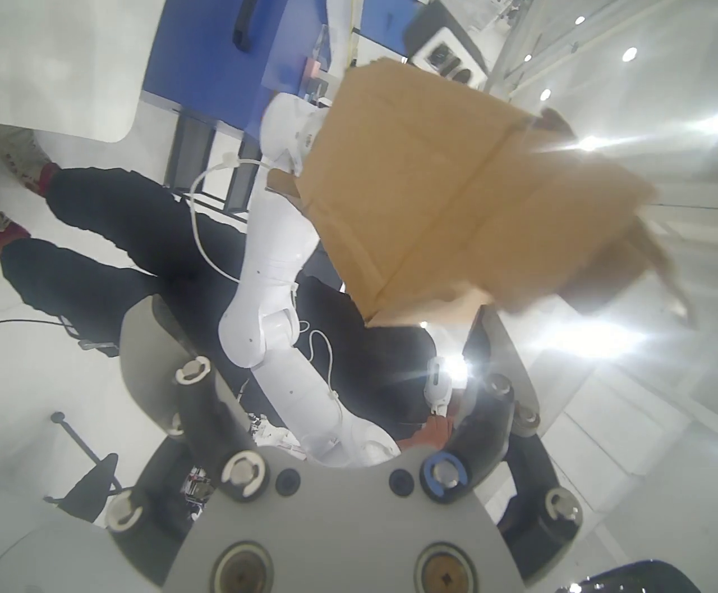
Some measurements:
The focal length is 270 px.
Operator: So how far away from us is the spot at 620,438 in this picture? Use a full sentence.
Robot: The range from the camera to the spot at 620,438 is 4.010 m.
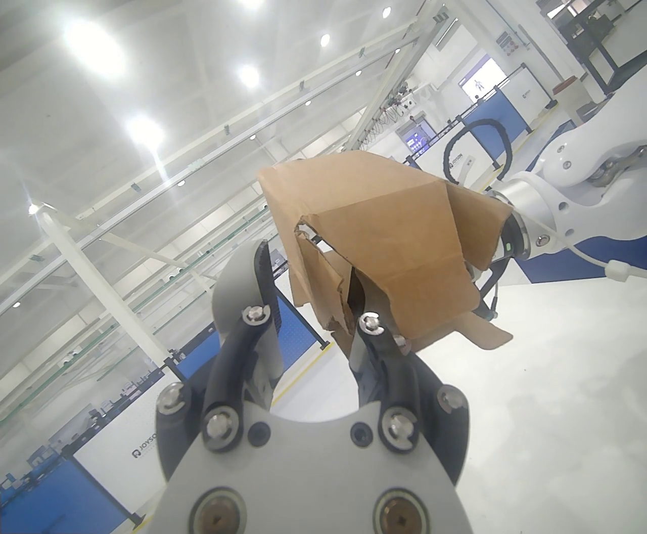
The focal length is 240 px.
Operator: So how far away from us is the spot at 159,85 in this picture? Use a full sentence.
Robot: The range from the camera to the spot at 159,85 is 3.538 m.
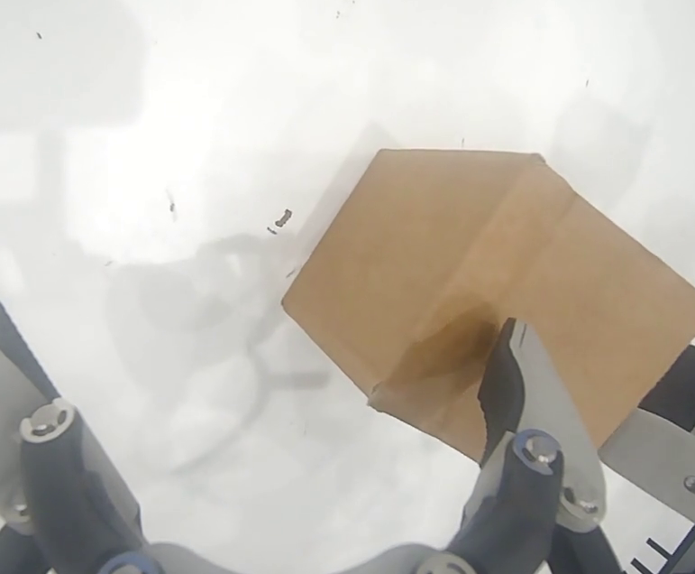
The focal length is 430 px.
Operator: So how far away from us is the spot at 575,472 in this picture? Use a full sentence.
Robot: The range from the camera to the spot at 575,472 is 0.090 m.
